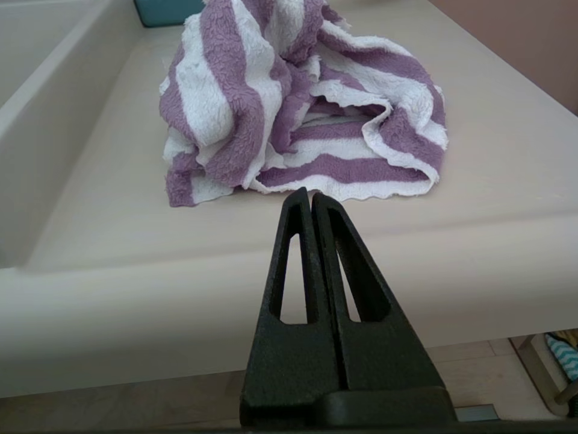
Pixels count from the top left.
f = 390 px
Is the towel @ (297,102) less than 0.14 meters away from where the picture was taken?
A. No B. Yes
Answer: A. No
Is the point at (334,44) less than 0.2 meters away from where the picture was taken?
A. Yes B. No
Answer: B. No
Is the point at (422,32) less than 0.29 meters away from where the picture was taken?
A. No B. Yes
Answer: A. No
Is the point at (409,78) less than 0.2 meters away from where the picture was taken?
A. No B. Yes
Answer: A. No
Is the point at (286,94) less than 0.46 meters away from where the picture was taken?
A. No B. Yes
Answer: B. Yes
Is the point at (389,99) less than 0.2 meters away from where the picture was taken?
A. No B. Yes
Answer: A. No
